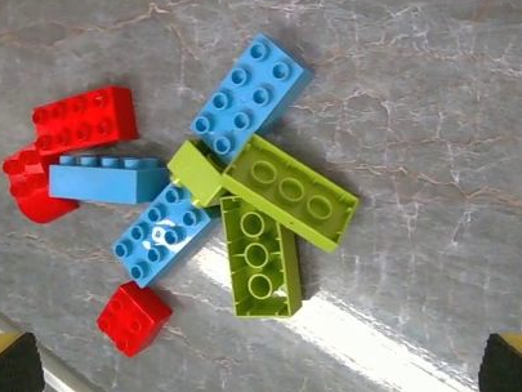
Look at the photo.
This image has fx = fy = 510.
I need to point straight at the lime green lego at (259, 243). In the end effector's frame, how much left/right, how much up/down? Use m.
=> 0.001 meters to the right; 0.074 meters down
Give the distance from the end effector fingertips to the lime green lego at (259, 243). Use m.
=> about 0.162 meters
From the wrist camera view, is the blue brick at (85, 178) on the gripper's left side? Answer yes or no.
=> yes
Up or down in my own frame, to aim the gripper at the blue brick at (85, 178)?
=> down
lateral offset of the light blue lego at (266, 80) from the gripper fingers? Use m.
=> 0.004 meters to the right
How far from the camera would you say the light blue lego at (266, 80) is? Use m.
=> about 0.255 meters
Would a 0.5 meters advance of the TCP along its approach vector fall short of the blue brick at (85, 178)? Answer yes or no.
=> no
